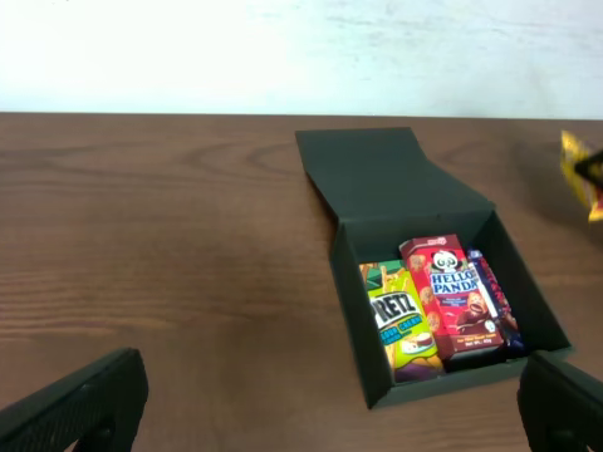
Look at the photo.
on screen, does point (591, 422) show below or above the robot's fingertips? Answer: below
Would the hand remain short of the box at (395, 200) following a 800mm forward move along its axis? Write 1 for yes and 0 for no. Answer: 0
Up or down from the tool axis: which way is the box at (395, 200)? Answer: down
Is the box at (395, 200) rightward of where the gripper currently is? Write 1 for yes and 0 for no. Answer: 1
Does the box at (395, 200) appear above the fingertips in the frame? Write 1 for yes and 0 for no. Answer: 1
